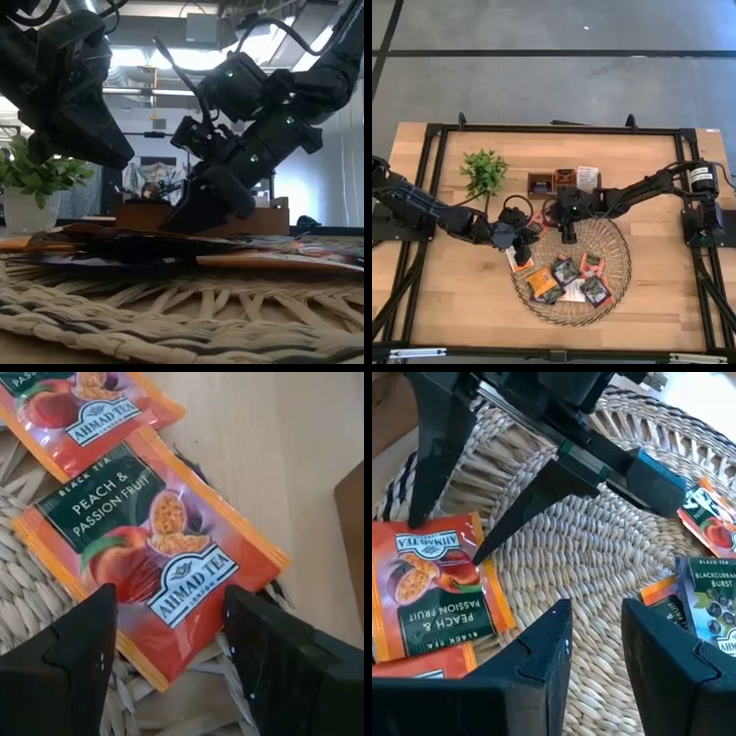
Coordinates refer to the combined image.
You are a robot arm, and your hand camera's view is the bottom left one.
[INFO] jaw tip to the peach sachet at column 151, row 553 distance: 2.0 cm.
